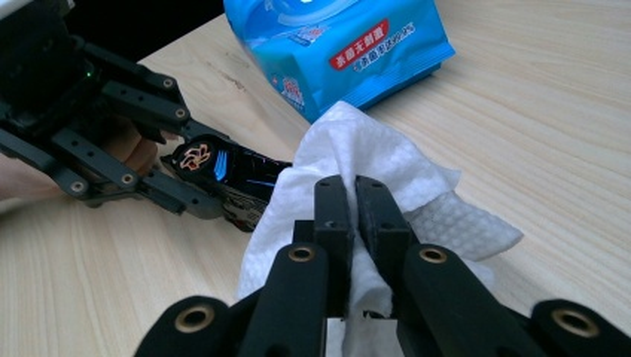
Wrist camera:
[request] What is the depth value of point (39, 30)?
[reply] 15.4 centimetres
[request] Checking: how far is the wipe at (357, 156) from my camera right now?
[reply] 11.5 centimetres
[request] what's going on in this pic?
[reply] One black gripper holds a white wipe while another on the left holds a shiny black object with blue and orange markings, and a blue packet sits on the wooden table.
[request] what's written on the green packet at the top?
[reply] The packet is blue, not green, and it has Chinese text on it, some of it on a red label.
[request] Find the distance between point (348, 280) and the camera.
[reply] 7.4 centimetres
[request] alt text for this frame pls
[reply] A black gripper pinches a crumpled white wipe over a light wood table, with a blue packet behind it.
[request] In this image, is point (554, 204) over 9 centimetres away from the camera? (Y/N)
[reply] Y
